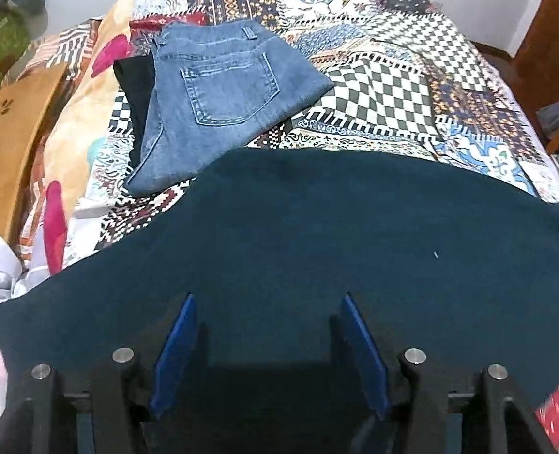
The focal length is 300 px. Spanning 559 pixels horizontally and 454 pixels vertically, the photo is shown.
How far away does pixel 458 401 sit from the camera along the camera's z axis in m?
0.06

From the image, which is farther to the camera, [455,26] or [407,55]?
[455,26]

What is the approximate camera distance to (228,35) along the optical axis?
0.40m

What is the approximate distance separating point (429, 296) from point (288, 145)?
0.571ft

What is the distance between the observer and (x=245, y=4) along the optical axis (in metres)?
0.47

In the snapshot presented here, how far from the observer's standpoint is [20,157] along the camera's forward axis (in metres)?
0.34

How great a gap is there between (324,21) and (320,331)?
0.55 meters

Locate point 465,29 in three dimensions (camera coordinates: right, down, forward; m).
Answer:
(1.304, -1.348, 1.408)

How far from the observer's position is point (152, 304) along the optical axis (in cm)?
18.1

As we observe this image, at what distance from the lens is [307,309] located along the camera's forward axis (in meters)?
0.16

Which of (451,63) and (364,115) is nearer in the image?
(364,115)

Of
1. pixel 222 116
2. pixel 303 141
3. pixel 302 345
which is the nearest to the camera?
pixel 302 345

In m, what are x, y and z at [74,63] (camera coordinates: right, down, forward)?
(-0.523, -0.421, 0.540)

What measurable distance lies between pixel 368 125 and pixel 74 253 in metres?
0.35

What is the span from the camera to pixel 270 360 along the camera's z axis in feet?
0.49

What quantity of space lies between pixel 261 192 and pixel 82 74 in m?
0.67

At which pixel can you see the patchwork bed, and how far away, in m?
[389,75], 0.315 m

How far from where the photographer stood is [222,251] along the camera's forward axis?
0.19 metres
